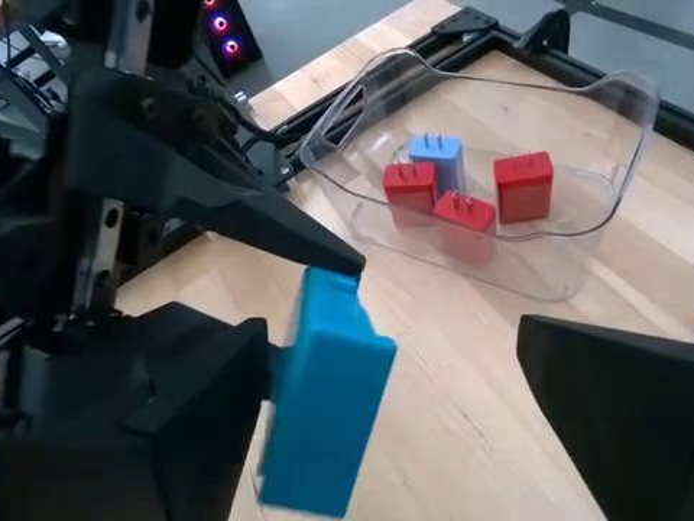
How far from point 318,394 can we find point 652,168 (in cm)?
45.9

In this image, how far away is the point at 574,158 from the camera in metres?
0.454

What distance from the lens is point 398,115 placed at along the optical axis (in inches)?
22.28

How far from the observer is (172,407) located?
0.214 ft

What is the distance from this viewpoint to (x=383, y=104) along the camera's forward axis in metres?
0.568

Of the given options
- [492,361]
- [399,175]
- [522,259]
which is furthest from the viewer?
[399,175]

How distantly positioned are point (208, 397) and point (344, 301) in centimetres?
3.5

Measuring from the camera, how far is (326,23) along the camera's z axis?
2.255 metres

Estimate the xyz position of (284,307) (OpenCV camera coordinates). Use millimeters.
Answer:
(-60, 45, 452)

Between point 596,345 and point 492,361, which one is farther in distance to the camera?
point 492,361

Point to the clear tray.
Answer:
(619, 145)

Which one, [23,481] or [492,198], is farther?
[492,198]

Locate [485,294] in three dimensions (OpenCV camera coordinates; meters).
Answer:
(0.118, 0.029, 0.399)

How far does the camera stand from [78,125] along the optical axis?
0.116m

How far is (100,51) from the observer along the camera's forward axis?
133 mm

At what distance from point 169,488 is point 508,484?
310mm

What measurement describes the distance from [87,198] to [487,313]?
322 millimetres

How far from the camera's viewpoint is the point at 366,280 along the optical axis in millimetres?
444
